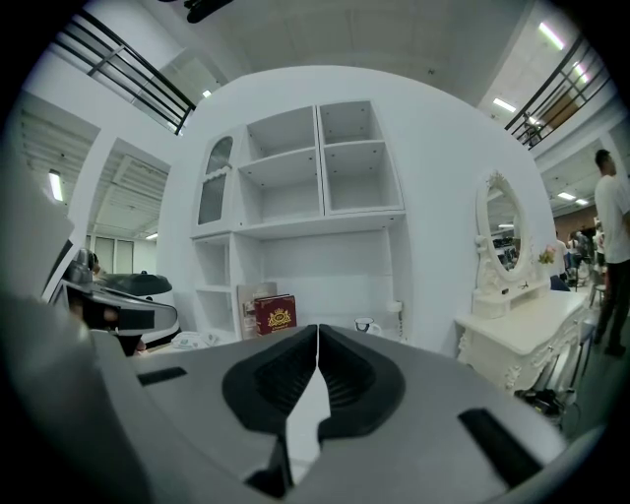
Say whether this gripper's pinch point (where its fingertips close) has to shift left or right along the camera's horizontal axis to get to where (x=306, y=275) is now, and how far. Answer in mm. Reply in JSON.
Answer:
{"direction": "left", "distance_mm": 51}

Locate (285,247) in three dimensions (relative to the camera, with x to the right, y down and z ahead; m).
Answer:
(-0.176, -0.023, 0.820)

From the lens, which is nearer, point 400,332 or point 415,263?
point 415,263

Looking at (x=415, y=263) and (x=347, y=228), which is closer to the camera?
(x=415, y=263)

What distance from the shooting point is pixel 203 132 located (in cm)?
100.8

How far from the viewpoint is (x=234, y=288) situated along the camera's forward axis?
59.5cm

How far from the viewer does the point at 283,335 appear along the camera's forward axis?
3.44 inches

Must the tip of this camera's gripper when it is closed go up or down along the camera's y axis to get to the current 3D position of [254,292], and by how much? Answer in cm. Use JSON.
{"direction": "down", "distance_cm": 13.1}

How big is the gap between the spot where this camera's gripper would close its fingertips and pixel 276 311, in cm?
51.3

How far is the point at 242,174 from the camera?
2.205ft

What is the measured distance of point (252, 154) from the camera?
0.757m

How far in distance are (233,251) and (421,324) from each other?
39.55 inches

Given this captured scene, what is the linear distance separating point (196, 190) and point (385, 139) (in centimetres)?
100.1

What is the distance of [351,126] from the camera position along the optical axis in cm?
71.7

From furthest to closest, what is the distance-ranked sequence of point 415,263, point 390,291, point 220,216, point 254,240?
point 254,240 → point 390,291 → point 220,216 → point 415,263

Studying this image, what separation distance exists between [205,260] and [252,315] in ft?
1.422

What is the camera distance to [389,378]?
0.142 ft

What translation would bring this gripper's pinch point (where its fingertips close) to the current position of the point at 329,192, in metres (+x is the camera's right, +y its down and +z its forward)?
(0.057, -0.305, 0.499)

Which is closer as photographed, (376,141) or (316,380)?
(316,380)

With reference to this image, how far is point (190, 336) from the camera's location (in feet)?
1.605

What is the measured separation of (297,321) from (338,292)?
0.275 m

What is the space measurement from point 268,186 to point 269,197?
6.7 cm

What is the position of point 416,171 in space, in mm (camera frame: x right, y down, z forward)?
(574, -462, 705)

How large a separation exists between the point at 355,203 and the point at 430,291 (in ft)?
2.033

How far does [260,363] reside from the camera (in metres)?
0.053

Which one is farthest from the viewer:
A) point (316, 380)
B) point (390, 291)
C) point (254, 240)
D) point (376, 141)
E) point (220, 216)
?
point (254, 240)

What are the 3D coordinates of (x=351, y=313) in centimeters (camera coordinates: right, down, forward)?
(17.7, 31.9, 72.2)
